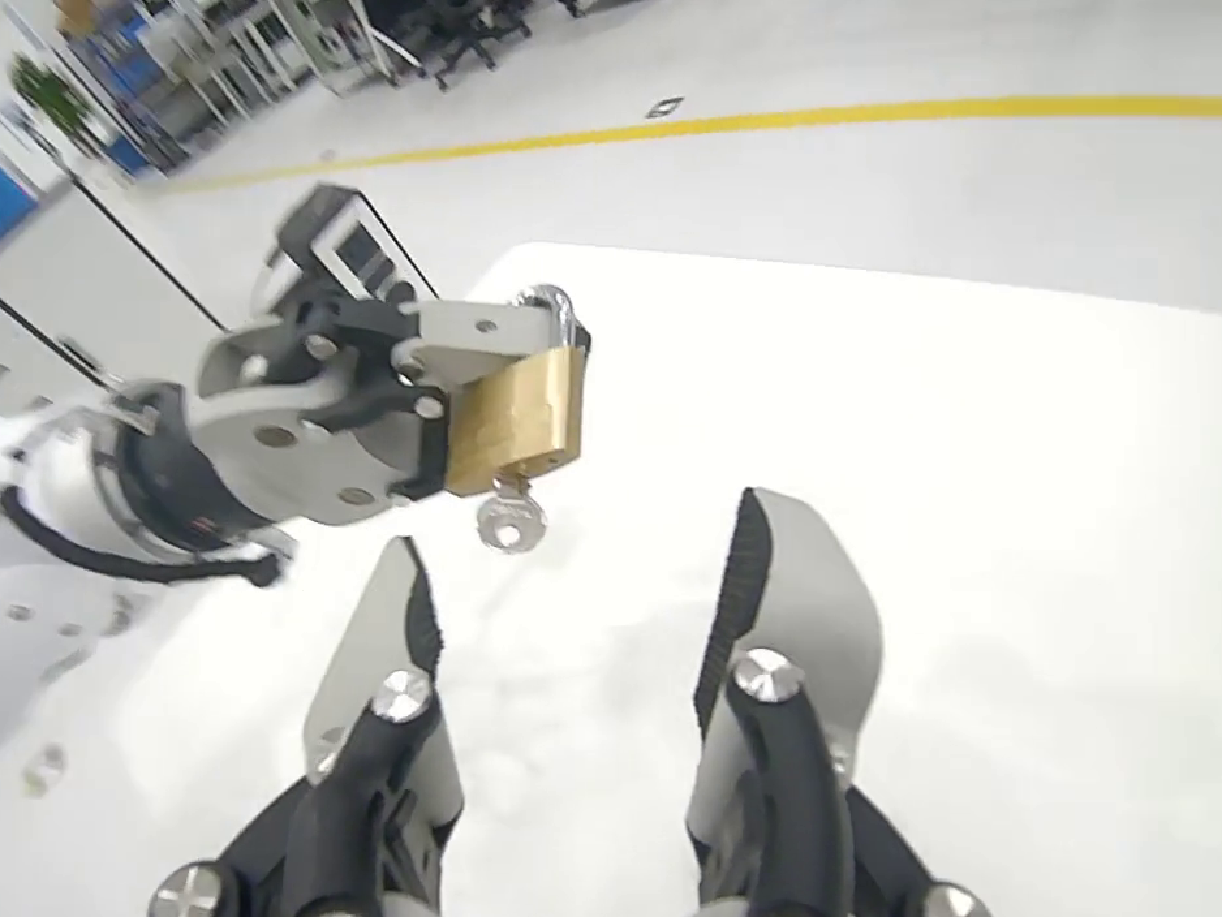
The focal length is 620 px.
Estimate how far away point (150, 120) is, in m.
4.659
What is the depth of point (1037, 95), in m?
1.469
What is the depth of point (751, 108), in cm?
202.7
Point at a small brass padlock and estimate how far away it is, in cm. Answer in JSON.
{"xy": [523, 422], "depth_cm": 17.3}
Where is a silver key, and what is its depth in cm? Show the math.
Location: (508, 519)
Edges: (476, 519), (545, 519)
Apparent span = 545 - 476 = 69 px
Actual span ~ 2.2 cm
Depth = focal length * actual span / apparent span = 620 * 2.2 / 69 = 19.8 cm
